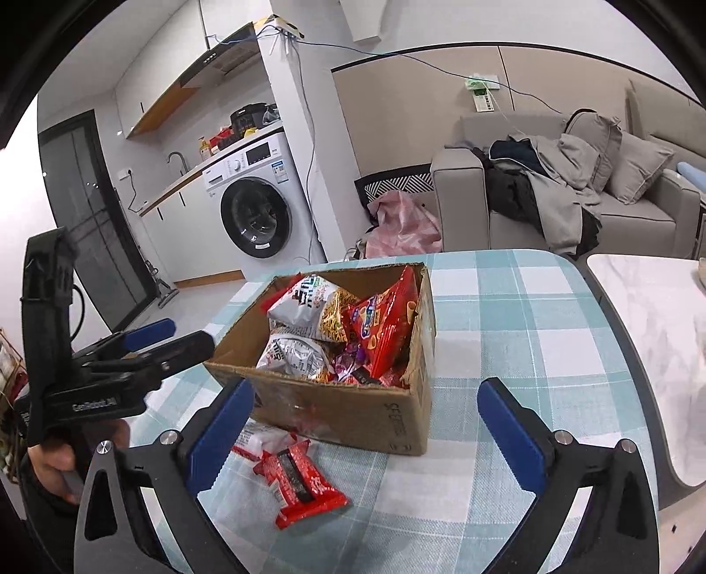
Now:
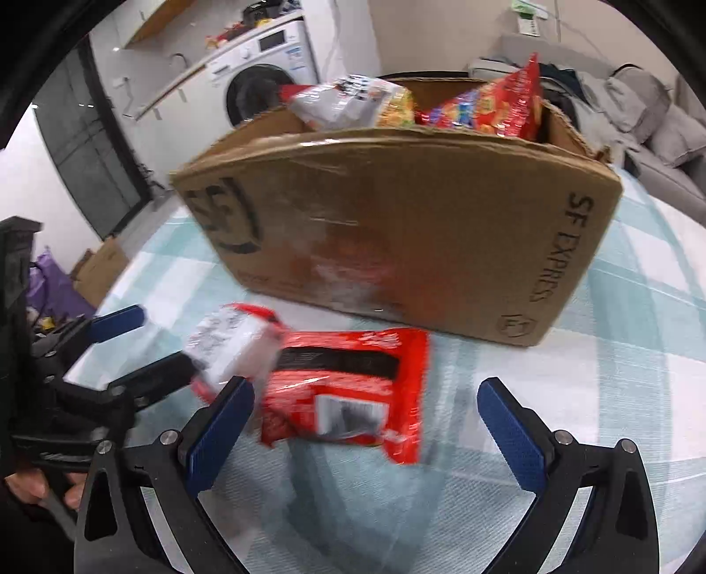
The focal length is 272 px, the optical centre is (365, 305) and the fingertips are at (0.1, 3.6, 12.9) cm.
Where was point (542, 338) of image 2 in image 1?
[425, 449]
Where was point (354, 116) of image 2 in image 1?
[306, 319]
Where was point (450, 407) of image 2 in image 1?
[369, 490]
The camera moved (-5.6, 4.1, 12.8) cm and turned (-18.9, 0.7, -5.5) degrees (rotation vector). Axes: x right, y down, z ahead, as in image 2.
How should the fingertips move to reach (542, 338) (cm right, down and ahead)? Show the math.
Same point in image 1: (425, 449)
Lens distortion: too large to triangulate
Depth ~ 12.6 cm
Right of the camera ~ 9.8 cm
Down from the camera ~ 1.8 cm
From the fingertips = (right, down, depth) - fingertips = (9.8, 1.8, 12.6) - (0.1, 3.6, 12.9) = (9.7, -1.8, -0.3) cm
Between the fingers? no
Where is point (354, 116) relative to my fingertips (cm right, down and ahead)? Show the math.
Same point in image 1: (306, 319)
Lens distortion: too large to triangulate
Depth ~ 15.1 cm
Right of the camera ~ -0.8 cm
Down from the camera ~ -12.7 cm
From the fingertips = (right, down, depth) - fingertips = (-0.8, -12.7, 15.1) - (0.1, 3.6, 12.9) = (-0.9, -16.3, 2.2) cm
Between the fingers? no
